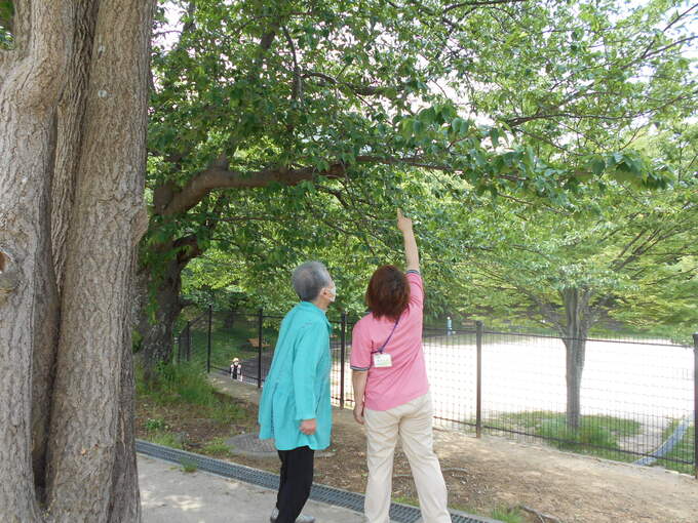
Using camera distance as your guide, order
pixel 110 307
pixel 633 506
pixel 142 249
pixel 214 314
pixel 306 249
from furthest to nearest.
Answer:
1. pixel 214 314
2. pixel 306 249
3. pixel 142 249
4. pixel 633 506
5. pixel 110 307

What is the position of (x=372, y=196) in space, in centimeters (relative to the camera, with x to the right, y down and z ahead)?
(28, -79, 659)

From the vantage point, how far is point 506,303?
1309cm

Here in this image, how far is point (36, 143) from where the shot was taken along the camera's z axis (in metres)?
2.54

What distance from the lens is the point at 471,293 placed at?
13.2 meters

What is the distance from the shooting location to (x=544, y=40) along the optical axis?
6805mm

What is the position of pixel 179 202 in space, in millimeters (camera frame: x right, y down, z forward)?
(-2358, -819, 7570)

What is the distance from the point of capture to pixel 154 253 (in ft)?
25.5

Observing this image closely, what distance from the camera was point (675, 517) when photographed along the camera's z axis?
4.85 meters

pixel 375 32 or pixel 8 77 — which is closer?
pixel 8 77

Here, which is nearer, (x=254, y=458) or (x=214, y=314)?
(x=254, y=458)

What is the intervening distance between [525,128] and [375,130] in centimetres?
240

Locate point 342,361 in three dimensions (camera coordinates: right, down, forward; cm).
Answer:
(-11, 163, 887)

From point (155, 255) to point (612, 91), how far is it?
6268mm

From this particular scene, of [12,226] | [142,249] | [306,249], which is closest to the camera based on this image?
[12,226]

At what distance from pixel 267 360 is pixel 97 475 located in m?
12.7

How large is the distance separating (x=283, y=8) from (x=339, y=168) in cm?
189

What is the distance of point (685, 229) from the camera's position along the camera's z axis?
10055 mm

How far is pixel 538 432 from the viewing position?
10.5m

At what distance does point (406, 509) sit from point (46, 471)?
8.30 feet

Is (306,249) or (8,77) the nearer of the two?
(8,77)

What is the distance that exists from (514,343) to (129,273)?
24.7 ft

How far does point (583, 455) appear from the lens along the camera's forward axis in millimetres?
7059
